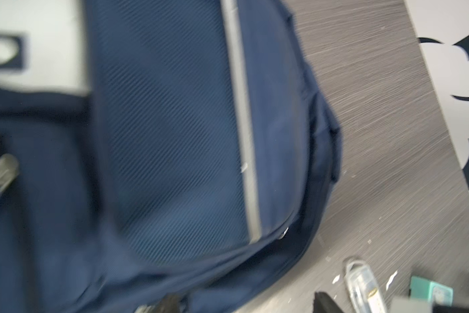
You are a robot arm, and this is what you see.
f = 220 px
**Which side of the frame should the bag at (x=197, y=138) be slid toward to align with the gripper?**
Right

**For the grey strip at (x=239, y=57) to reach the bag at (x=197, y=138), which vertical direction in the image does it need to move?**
Down

